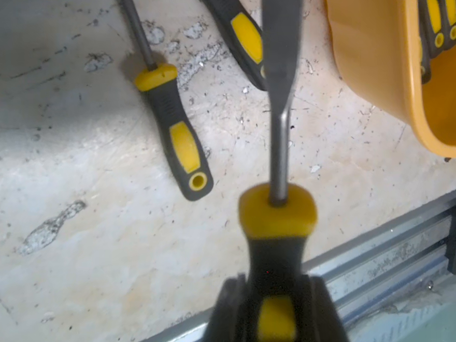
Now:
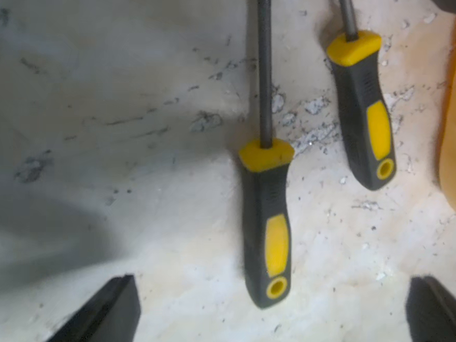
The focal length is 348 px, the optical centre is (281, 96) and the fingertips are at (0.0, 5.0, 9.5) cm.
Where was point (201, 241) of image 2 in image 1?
[129, 159]
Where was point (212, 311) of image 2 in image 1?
[160, 215]
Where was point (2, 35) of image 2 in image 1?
out of view
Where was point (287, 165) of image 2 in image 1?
[173, 81]
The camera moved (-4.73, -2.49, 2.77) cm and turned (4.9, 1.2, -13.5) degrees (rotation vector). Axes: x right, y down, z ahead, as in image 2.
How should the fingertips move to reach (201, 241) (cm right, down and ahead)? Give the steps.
Match in image 1: (129, 159)
Lens distortion: small
Without the rotation = (129, 159) rotated by (-4.9, -1.2, 13.5) degrees = (104, 151)
Shift in x = 104 - 201 = -97 px
Pixels from centre = 104 - 281 = -177 px
Depth = (focal length * move right - pixels from centre * move ahead) / shift = (348 * (-4.73) - (-177) * 2.77) / (-97) = (-1646.04 - (-490.29)) / (-97) = -1155.75 / (-97) = 11.9 cm
Right of the camera ≈ -2.8 cm
Down from the camera ≈ 4.7 cm
Offset = (right, down, depth) - fingertips = (-2.8, 4.7, 11.9) - (0.0, 5.0, 9.5) = (-2.8, -0.3, 2.4) cm
Between the fingers? no
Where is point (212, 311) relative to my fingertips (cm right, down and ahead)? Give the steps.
Match in image 1: (160, 215)
Lens distortion: small
Without the rotation = (160, 215) rotated by (-4.9, -1.2, 13.5) degrees = (119, 216)
Shift in y = 216 - 311 = -95 px
Pixels from centre = 216 - 96 = 120 px
Depth = (focal length * move down - pixels from centre * move ahead) / shift = (348 * (-2.49) - 120 * 2.77) / (-95) = (-866.52 - 332.4) / (-95) = -1198.92 / (-95) = 12.6 cm
Right of the camera ≈ -2.5 cm
Down from the camera ≈ 7.3 cm
Offset = (right, down, depth) - fingertips = (-2.5, 7.3, 12.6) - (0.0, 5.0, 9.5) = (-2.5, 2.3, 3.1) cm
Between the fingers? no
